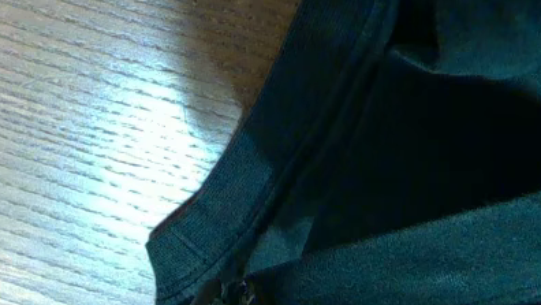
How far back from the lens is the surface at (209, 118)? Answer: 133mm
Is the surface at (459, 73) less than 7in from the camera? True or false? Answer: true
